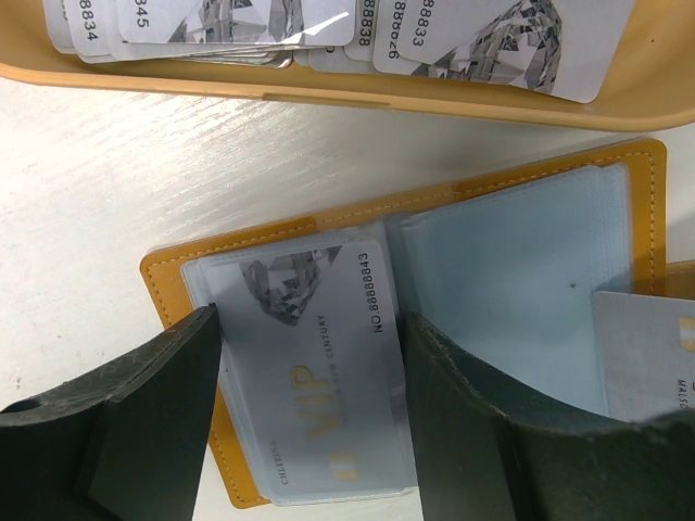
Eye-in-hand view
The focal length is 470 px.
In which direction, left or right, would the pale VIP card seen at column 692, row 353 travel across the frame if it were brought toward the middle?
left
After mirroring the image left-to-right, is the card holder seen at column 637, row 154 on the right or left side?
left
